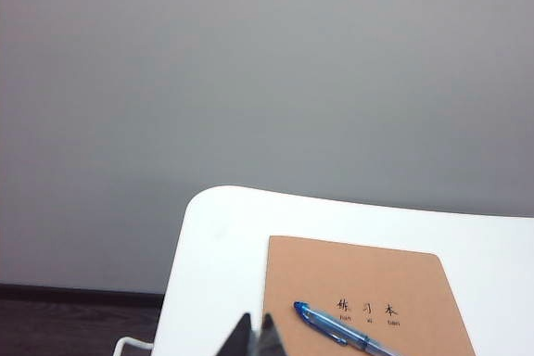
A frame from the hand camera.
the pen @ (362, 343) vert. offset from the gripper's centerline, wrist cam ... down 21.0 cm
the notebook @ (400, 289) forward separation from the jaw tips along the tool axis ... 22.6 cm
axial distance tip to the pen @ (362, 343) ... 16.0 cm
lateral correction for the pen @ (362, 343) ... right
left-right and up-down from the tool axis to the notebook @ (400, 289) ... right 10.5 cm, down 21.9 cm
